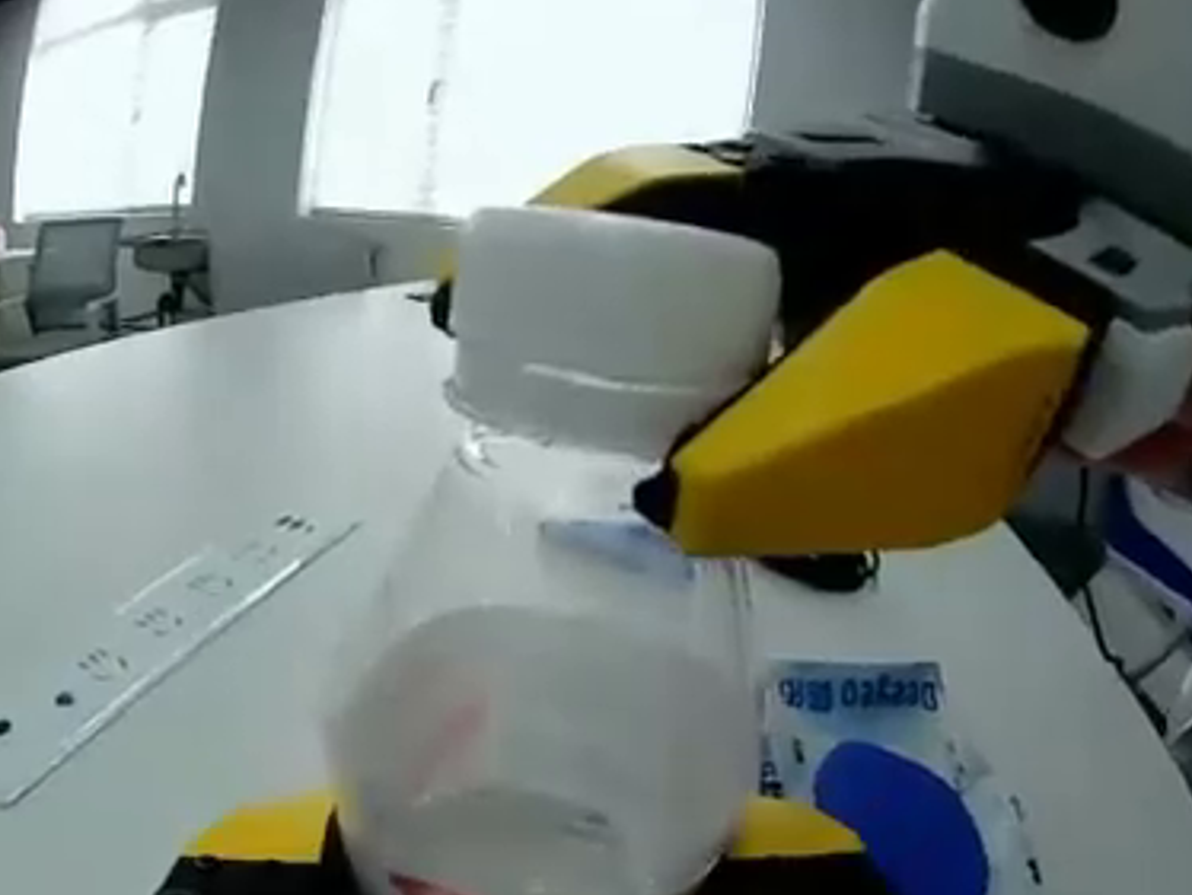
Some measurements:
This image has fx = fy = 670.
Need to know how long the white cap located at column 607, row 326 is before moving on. close to 33 mm
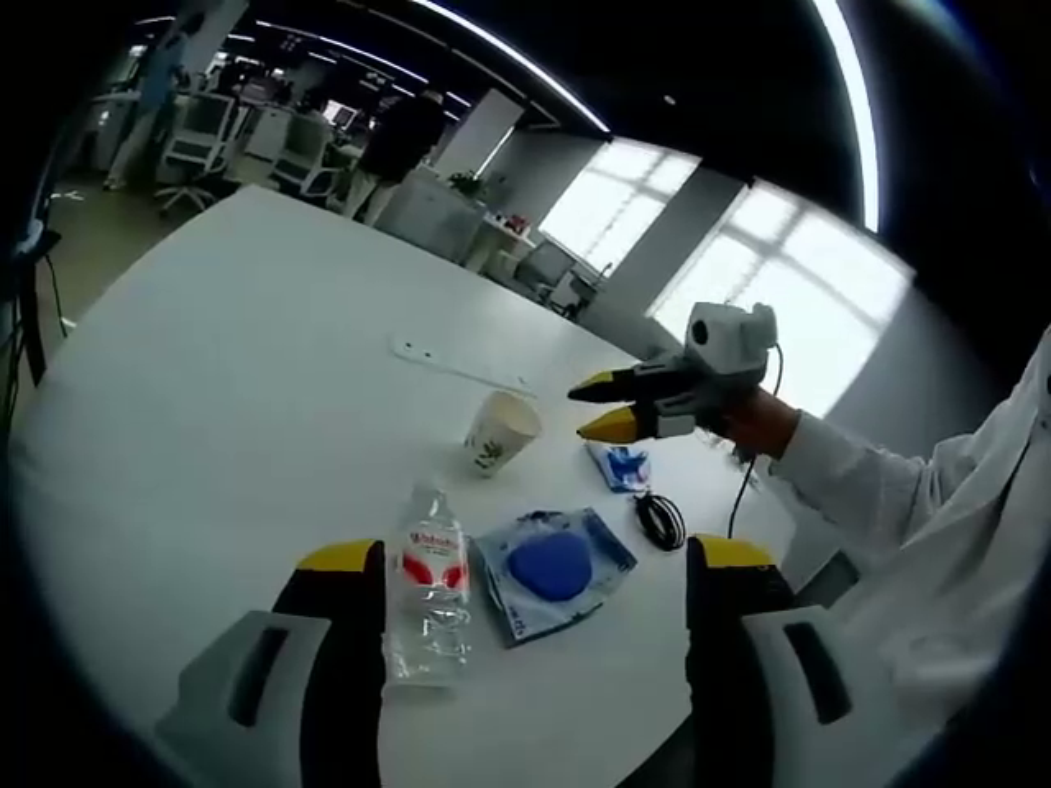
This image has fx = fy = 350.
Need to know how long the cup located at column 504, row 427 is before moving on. close to 92 mm
